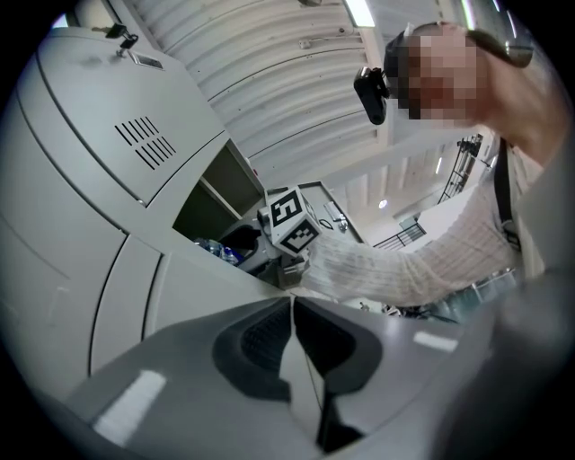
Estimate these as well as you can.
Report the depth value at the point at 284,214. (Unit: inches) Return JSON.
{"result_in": 7.9}
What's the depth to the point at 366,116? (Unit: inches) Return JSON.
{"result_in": 48.8}
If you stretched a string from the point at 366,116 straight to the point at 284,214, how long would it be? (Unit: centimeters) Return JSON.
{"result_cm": 195.8}
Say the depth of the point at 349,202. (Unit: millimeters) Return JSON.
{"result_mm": 5017}
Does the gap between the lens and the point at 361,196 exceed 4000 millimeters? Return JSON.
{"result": true}
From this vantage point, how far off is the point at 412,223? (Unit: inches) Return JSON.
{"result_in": 210.9}
